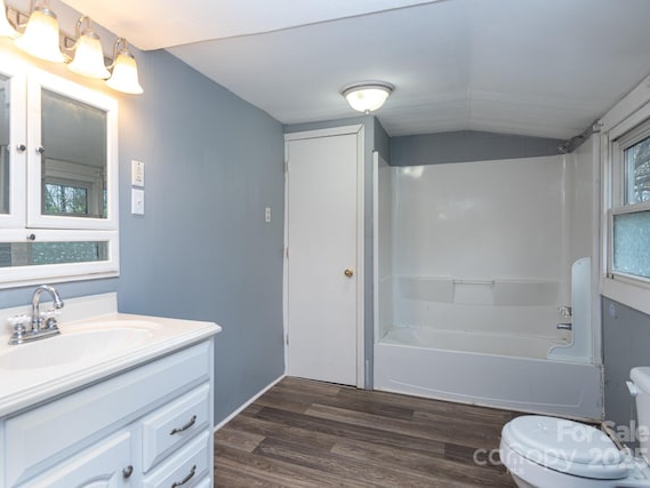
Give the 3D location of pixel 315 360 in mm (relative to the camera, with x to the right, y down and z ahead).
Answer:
(-78, 961, 3138)

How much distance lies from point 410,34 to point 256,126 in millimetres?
1338

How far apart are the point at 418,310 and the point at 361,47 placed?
2429 mm

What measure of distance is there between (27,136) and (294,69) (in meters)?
1.35

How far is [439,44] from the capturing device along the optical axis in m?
1.82

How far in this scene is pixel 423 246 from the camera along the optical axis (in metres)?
3.60

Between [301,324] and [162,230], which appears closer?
[162,230]

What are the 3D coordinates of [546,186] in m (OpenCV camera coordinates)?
(1.85, -0.48, 3.26)

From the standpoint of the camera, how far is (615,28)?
4.95 ft

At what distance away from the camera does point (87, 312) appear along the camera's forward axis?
148 centimetres

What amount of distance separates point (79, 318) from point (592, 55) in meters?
2.43

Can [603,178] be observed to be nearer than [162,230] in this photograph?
No

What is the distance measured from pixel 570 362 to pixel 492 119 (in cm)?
180

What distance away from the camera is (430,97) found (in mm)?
2562

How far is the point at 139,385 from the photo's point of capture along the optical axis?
1.07 meters

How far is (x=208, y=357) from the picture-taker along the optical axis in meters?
1.38

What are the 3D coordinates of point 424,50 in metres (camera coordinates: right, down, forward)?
(0.49, -0.95, 1.90)

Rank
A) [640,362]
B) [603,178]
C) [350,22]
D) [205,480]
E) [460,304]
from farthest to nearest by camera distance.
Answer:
[460,304]
[603,178]
[640,362]
[350,22]
[205,480]

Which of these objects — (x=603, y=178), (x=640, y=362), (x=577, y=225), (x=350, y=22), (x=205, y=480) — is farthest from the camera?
(x=577, y=225)

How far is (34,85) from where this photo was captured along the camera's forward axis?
130cm

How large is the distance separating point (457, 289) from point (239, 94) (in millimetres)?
2460

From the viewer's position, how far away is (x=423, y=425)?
2.43 meters

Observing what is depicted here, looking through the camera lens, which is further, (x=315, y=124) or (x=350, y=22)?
(x=315, y=124)
